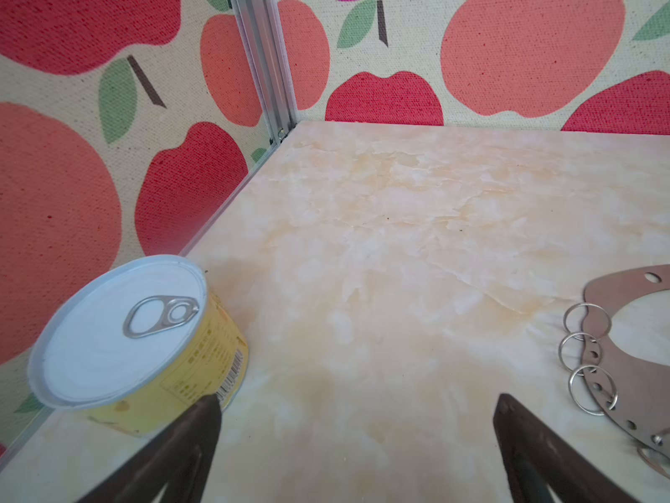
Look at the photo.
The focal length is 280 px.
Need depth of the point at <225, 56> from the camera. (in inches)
14.2 in

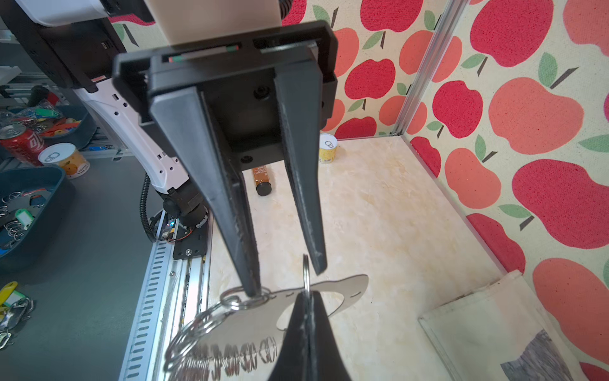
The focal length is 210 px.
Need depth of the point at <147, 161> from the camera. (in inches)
15.0 in

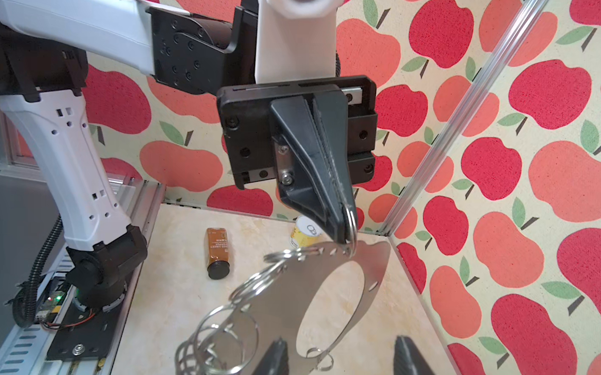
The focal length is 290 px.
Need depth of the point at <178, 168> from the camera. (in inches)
31.0 in

